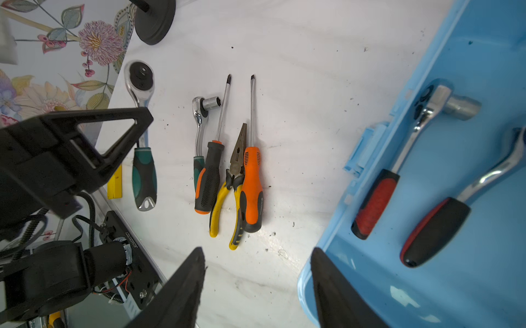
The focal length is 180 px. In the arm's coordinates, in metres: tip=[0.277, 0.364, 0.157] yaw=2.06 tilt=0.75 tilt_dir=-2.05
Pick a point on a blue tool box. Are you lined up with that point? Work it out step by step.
Blue tool box: pixel (466, 289)
Going straight down, the gripper lands at: (309, 214)
Gap right in the image ≈ 0.127 m
Gap up in the image ≈ -0.048 m
Image right, in the arm's axes = (cos(yaw), sin(yaw)) = (cos(2.06), sin(2.06)) = (-0.470, 0.883)
Image up, in the arm's axes = (-sin(yaw), cos(yaw)) = (-0.883, -0.470)
Move = gap right * image right + gap up * image up = 0.127 * (-0.470, 0.883) + (-0.048) * (-0.883, -0.470) = (-0.017, 0.135) m
Target = tip + move = (0.277, 0.364) + (-0.017, 0.135) = (0.260, 0.499) m
Distance to move = sqrt((-0.017)^2 + 0.135^2) = 0.136 m
Lined up (within 0.02 m)? 0.136 >= 0.02, so no
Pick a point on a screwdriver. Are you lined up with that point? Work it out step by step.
Screwdriver: pixel (251, 198)
Going straight down, the gripper lands at: (309, 214)
Gap right in the image ≈ -0.063 m
Gap up in the image ≈ 0.018 m
Image right, in the arm's axes = (cos(yaw), sin(yaw)) = (cos(2.06), sin(2.06)) = (-0.470, 0.883)
Image up, in the arm's axes = (-sin(yaw), cos(yaw)) = (-0.883, -0.470)
Move = gap right * image right + gap up * image up = -0.063 * (-0.470, 0.883) + 0.018 * (-0.883, -0.470) = (0.014, -0.064) m
Target = tip + move = (0.277, 0.364) + (0.014, -0.064) = (0.291, 0.300) m
Distance to move = sqrt(0.014^2 + (-0.064)^2) = 0.066 m
Lined up (within 0.02 m)? 0.066 >= 0.02, so no
